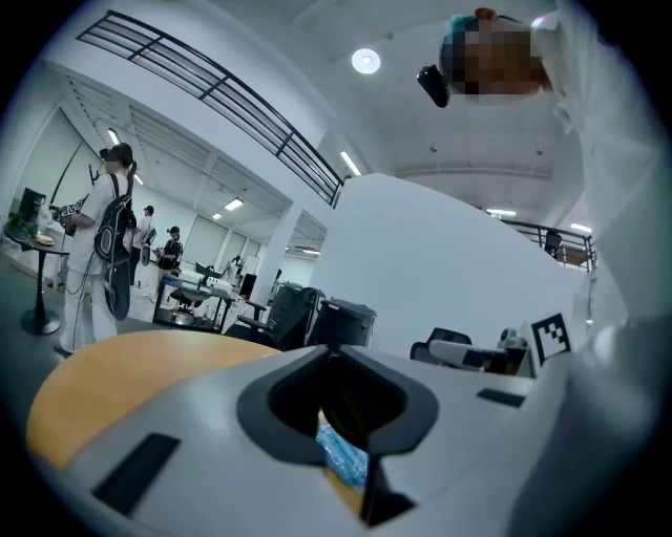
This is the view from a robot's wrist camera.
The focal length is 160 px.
Is the distance from the camera to the point at (433, 147) greater than the distance to the point at (394, 166)? Reply YES or NO. NO
Guess how far the point at (368, 189) is from the lens. In meters, please. Reply in plain English. From the lens, the point at (368, 189) is about 2.84 m away.
Need depth of the point at (348, 149) from the camera. In meters, please. Reply in plain English. The point at (348, 149) is at a depth of 3.90 m.
How far away does the point at (450, 171) sit from the point where this was shot? In meters, please. Reply in plain English. The camera is separated from the point at (450, 171) by 3.80 m.
distance the point at (348, 149) and the point at (433, 147)
In meters, please. Reply in plain English. The segment joining the point at (348, 149) and the point at (433, 147) has a length of 2.34 m.
